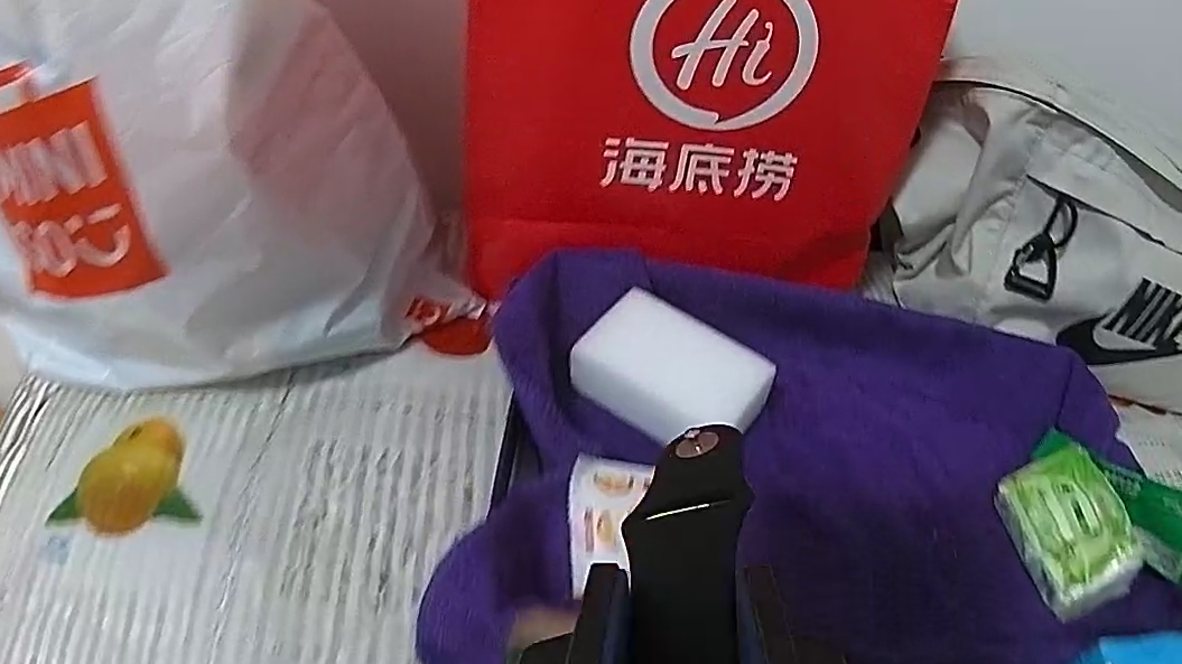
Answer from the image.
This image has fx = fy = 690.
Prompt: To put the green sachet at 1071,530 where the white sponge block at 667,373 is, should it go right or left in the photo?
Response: left

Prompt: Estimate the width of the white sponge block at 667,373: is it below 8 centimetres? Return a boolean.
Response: True

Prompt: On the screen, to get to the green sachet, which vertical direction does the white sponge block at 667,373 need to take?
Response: down

